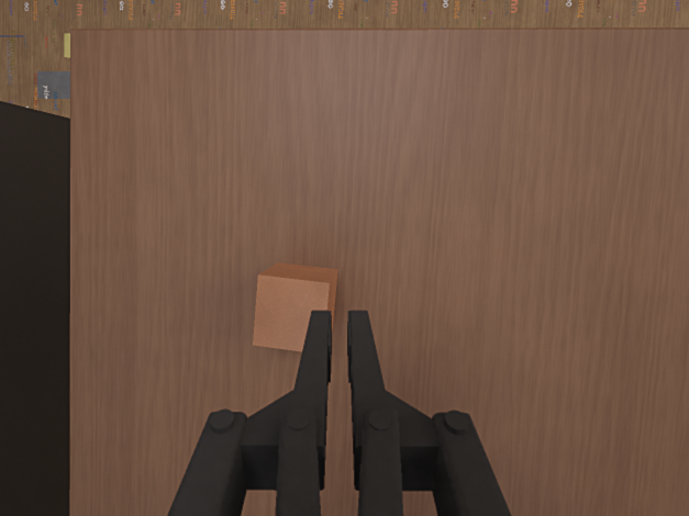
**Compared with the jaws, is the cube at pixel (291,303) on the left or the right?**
left

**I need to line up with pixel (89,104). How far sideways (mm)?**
Just about 167 millimeters left.

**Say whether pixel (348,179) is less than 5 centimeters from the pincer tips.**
Nope.

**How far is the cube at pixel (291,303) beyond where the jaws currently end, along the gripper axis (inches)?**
3.1 inches forward.

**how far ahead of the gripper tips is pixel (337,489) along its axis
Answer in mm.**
71 millimeters more.

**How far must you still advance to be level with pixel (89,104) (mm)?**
Pixel (89,104): 170 millimeters.

